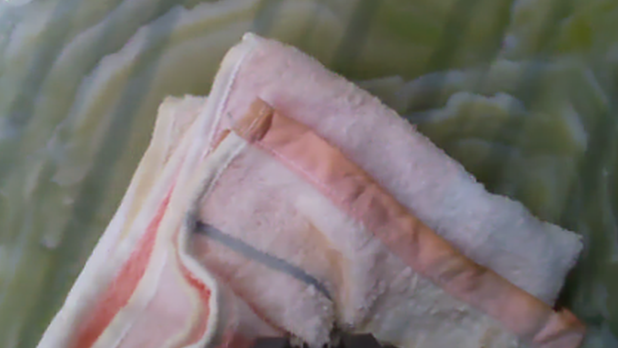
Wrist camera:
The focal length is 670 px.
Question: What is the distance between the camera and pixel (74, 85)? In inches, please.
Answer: 11.5 inches

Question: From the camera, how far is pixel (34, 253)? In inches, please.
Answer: 11.4 inches

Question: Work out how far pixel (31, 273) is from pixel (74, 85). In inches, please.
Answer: 3.2 inches

